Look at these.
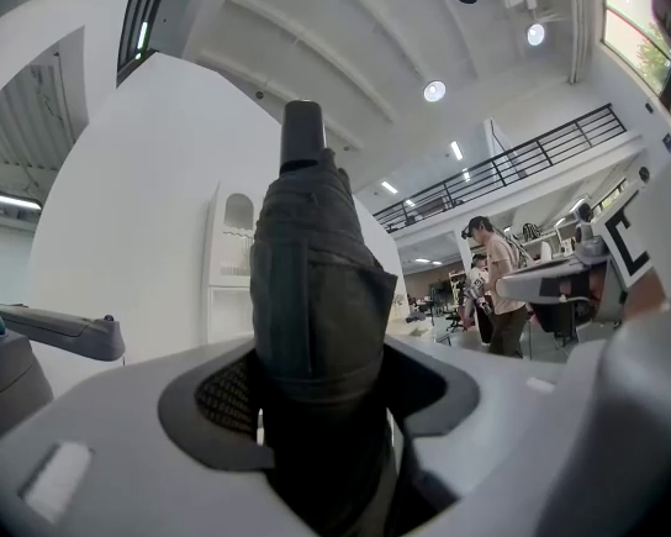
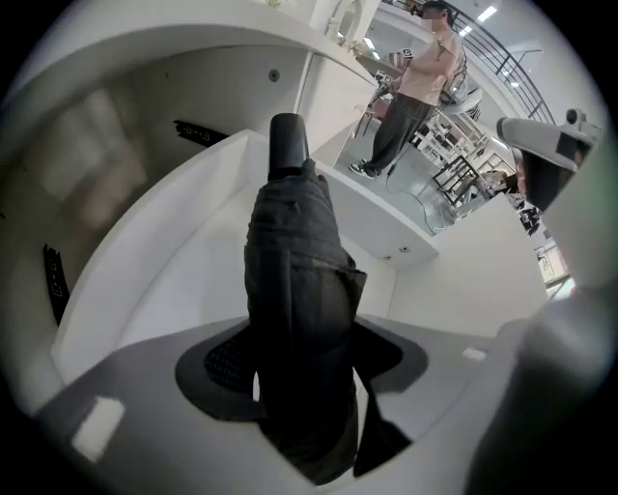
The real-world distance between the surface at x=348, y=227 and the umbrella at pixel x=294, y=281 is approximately 14.4 centimetres.
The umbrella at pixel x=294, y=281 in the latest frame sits 6.8 centimetres from the camera.
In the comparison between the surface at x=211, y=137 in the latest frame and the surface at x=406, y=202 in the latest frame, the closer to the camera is the surface at x=211, y=137 in the latest frame.
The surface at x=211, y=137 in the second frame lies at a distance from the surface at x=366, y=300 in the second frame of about 35.6 centimetres.
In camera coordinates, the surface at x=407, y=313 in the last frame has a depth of 14.8 centimetres.
